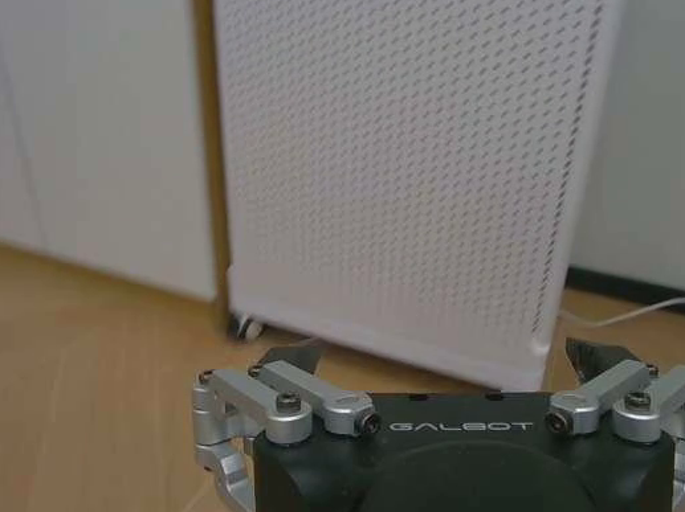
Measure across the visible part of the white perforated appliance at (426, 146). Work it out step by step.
Real size ≈ 50.0 cm
Opposite edges: (225, 146), (591, 146)
Size in pixels = 591 - 225 = 366 px
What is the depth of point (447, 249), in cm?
70.4
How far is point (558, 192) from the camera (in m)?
0.63
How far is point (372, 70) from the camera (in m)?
0.65
